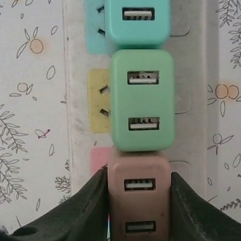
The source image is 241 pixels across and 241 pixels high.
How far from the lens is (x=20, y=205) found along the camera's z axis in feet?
0.635

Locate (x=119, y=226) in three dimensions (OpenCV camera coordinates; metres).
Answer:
(-0.001, 0.044, 0.121)

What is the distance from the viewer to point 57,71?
0.191m

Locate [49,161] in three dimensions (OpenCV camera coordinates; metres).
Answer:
(-0.045, 0.026, 0.193)

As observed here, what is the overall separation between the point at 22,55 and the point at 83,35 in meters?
0.048

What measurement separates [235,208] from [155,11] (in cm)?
14.8

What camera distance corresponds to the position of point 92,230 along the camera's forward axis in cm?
7.8

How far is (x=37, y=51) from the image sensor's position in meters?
0.190

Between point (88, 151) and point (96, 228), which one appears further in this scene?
point (88, 151)

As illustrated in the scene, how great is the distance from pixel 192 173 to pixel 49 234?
140 millimetres

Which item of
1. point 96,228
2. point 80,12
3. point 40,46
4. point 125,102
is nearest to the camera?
point 96,228

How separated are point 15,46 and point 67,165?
0.261 feet

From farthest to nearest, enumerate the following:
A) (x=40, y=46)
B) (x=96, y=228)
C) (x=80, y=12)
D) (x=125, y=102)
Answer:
(x=40, y=46) → (x=80, y=12) → (x=125, y=102) → (x=96, y=228)

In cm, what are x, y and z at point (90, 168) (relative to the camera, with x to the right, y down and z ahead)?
(-1.7, 2.7, 17.0)

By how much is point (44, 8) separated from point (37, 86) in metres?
0.047

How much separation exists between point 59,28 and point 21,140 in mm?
74

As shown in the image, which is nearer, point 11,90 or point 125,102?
point 125,102

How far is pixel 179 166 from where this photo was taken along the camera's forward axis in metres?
0.192

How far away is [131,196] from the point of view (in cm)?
12.0

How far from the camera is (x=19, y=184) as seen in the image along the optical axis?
19.3cm

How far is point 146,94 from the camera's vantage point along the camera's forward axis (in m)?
0.118

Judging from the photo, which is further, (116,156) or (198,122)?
(198,122)

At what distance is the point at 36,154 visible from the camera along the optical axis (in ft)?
0.632
